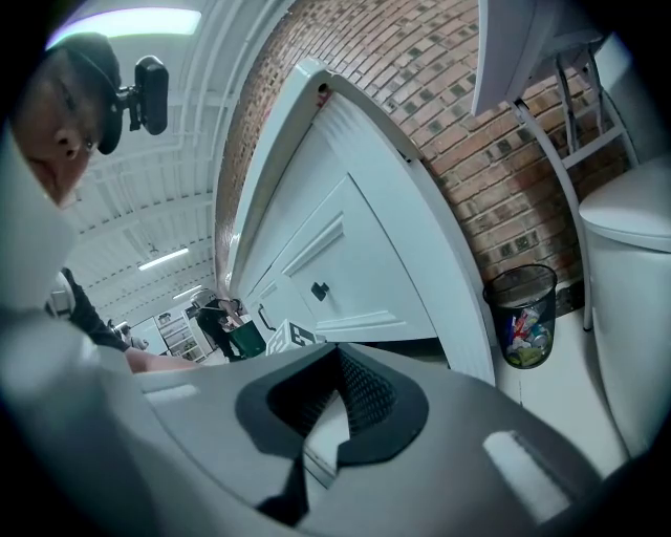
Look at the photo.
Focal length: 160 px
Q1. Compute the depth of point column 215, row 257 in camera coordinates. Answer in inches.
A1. 146.4 inches

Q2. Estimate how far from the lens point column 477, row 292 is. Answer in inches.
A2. 16.0 inches

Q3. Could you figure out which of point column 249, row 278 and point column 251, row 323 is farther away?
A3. point column 251, row 323

